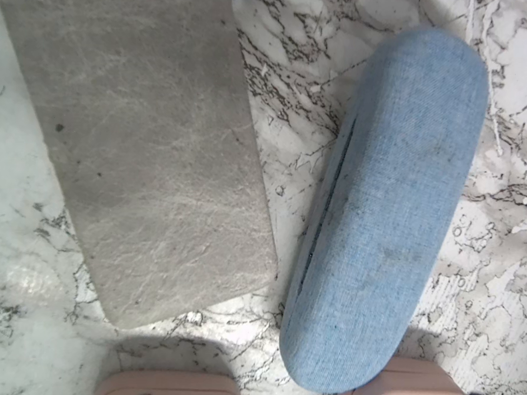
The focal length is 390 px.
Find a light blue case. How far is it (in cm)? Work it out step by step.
Position in the image: (403, 151)
Endpoints: (314, 390), (448, 34)
Size in pixels = √((448 − 314)² + (390 − 34)²) = 380 px
Actual size ≈ 15.2 cm
Distance = focal length × actual size / size in pixels = 390 × 15.2 / 380 = 15.6 cm
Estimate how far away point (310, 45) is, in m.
0.171
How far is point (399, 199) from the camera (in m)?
0.160
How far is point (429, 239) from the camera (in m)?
0.174
